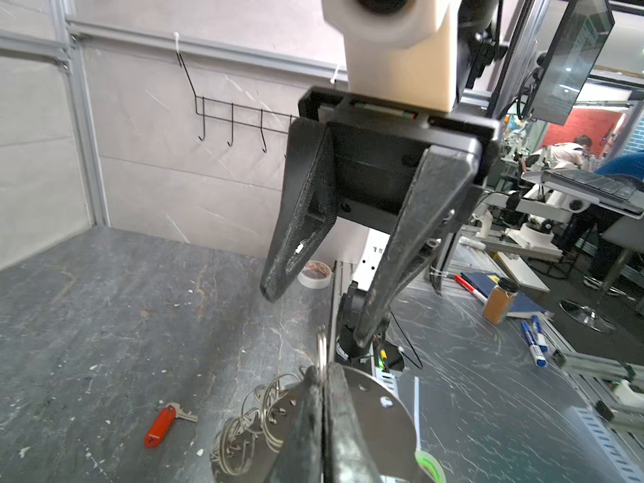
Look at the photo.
* **range to pixel (3, 347) (cm):** 44.3
* **farthest of pixel (542, 69) and pixel (98, 260):** pixel (98, 260)
* **pixel (30, 308) z-depth (cm):** 51.5
* **pixel (184, 258) distance from viewpoint (cm):** 72.5
